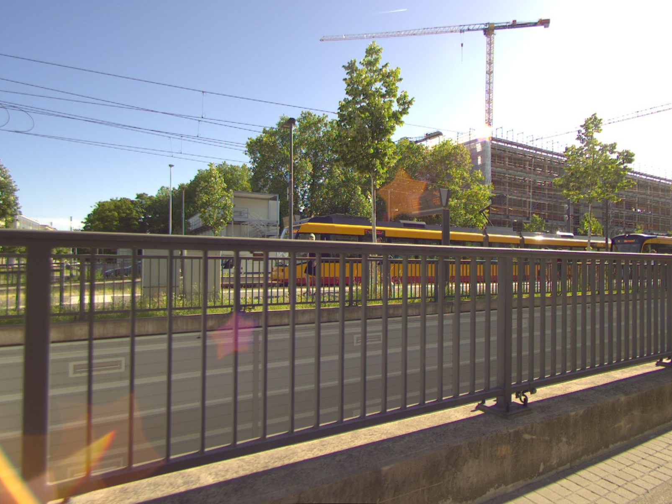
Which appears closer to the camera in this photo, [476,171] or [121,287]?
[121,287]

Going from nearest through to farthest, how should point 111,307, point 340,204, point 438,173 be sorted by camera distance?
point 111,307 → point 438,173 → point 340,204

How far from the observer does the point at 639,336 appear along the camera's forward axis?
3.64 meters

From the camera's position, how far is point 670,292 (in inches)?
152

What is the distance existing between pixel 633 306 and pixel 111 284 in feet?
59.6

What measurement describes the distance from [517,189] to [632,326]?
7213cm

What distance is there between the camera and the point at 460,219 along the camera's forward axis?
33591 mm

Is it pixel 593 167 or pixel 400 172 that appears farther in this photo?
pixel 400 172

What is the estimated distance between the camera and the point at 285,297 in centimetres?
1006

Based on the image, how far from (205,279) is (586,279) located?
8.26 metres

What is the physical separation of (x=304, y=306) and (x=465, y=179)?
53.0 m

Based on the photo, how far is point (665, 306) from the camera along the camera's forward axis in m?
3.84

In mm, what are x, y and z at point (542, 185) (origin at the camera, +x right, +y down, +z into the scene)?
(37116, -11463, 74326)

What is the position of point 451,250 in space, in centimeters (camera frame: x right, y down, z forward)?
(68, -1, 243)

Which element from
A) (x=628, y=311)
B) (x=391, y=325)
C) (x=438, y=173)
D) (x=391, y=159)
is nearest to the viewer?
(x=628, y=311)

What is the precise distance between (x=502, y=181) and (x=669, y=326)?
70.6 metres

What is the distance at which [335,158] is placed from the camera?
35.4 feet

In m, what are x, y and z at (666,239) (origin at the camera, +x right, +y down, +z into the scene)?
(24.37, -0.91, 30.38)

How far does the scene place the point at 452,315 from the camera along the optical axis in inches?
396

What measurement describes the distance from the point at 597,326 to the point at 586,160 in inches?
567

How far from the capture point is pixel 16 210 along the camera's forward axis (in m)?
19.8

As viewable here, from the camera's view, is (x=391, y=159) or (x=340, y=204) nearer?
(x=391, y=159)

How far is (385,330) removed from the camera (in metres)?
9.12
